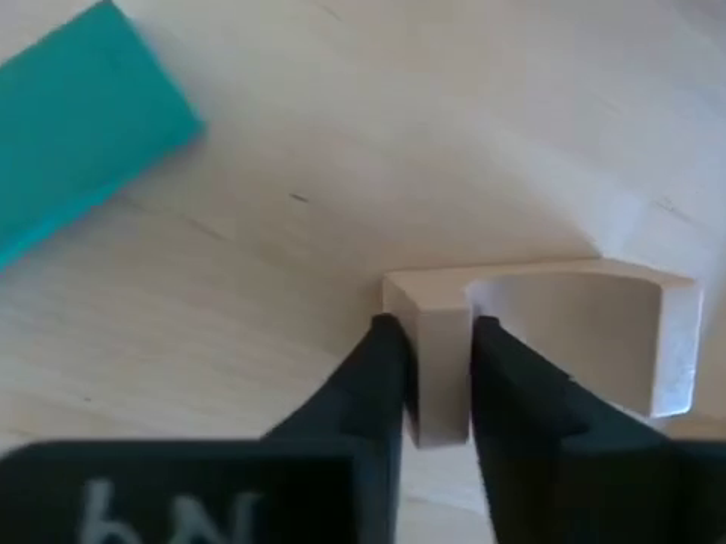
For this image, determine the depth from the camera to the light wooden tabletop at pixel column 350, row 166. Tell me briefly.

Maybe 10.9 cm.

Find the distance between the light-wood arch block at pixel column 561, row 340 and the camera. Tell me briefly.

Somewhere near 11.9 cm.

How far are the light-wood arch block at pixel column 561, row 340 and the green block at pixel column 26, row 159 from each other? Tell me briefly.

Just about 11.8 cm.

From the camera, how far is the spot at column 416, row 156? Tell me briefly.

I'd say 11.1 cm.

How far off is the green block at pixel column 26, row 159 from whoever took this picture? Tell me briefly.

I'd say 8.6 cm.

